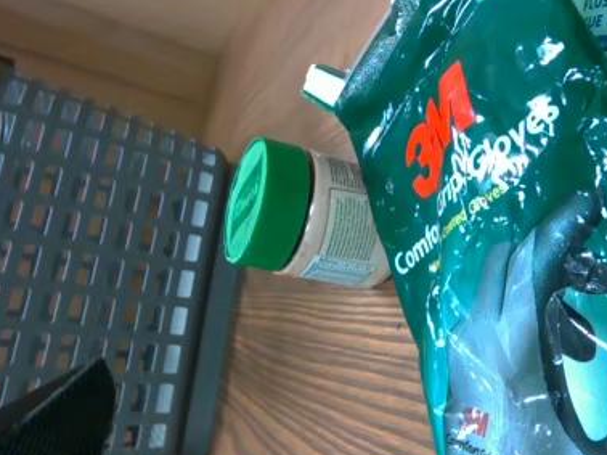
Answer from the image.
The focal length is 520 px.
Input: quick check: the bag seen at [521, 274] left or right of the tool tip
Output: Right
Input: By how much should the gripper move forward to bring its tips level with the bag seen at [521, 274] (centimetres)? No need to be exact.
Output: ~7cm
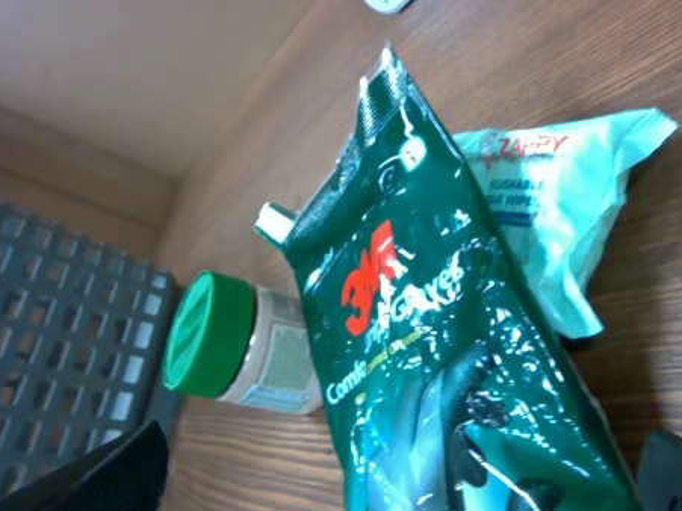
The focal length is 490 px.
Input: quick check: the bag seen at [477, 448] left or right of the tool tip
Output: Right
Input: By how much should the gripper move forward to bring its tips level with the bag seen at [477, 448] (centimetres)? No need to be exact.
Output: ~5cm
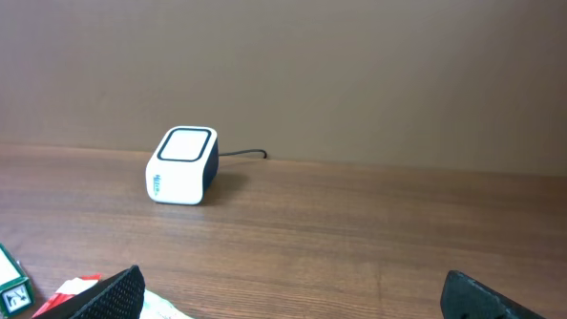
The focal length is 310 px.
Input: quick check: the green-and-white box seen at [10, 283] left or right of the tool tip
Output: Left
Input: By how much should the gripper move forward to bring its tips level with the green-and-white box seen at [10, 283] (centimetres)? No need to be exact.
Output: ~14cm
